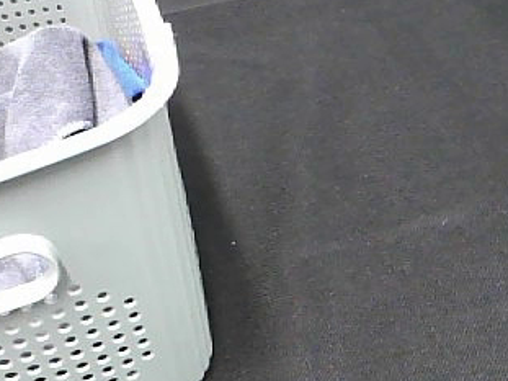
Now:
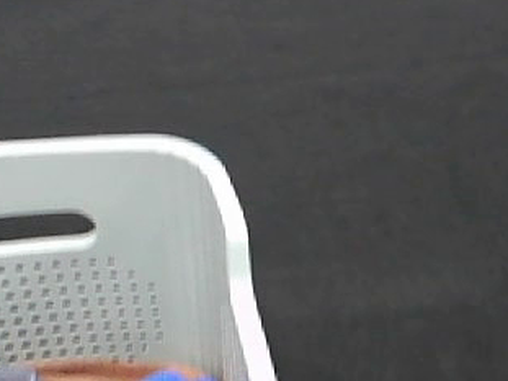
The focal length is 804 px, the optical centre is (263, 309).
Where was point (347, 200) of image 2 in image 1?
out of view
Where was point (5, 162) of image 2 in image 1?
out of view
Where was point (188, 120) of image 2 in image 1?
out of view
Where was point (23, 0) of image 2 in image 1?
out of view
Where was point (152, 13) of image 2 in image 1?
out of view
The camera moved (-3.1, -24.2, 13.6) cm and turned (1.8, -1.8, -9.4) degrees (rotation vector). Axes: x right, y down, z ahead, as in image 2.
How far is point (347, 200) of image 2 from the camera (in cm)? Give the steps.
Match in image 1: out of view, so can't triangulate
Depth by eye ≈ 65.0 cm
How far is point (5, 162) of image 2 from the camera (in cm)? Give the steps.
Match in image 1: out of view, so can't triangulate
Depth by eye ≈ 38.7 cm
